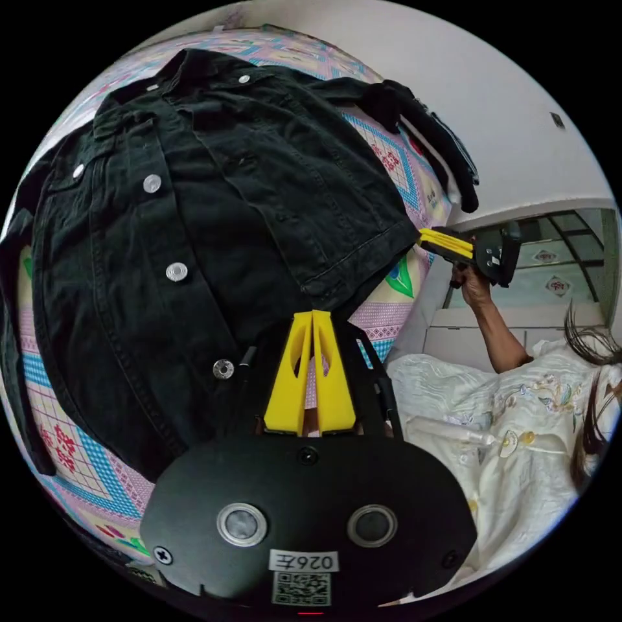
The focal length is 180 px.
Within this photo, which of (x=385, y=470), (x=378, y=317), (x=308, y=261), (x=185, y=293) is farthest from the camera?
(x=378, y=317)

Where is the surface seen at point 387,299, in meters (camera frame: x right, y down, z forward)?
(0.120, -0.029, 0.287)

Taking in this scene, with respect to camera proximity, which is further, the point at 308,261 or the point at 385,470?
the point at 308,261

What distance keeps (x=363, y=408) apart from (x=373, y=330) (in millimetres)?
212

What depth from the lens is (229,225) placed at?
0.490 feet

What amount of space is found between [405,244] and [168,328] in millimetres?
343

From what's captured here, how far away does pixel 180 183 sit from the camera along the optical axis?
0.392 feet

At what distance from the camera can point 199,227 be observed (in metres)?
0.137

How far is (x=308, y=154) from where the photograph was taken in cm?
19.0

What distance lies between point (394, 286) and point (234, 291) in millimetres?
256

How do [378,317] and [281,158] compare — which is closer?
[281,158]

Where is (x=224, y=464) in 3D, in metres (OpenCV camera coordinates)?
(-0.027, 0.045, 0.041)

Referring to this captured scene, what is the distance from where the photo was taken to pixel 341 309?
0.697 feet

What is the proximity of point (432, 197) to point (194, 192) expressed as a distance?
0.655 m

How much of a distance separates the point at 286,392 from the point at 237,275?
120 millimetres

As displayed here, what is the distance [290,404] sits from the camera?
2.68 inches

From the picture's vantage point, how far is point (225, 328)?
0.473 ft

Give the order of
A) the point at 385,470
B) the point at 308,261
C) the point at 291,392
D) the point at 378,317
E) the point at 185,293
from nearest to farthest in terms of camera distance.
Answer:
the point at 385,470 < the point at 291,392 < the point at 185,293 < the point at 308,261 < the point at 378,317

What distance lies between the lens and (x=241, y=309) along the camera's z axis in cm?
15.5

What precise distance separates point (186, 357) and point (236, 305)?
6.2cm

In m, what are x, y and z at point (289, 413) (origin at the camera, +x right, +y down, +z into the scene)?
(-0.010, 0.037, 0.065)

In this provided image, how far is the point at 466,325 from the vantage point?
169.7 centimetres

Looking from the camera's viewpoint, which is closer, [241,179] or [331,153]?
[241,179]
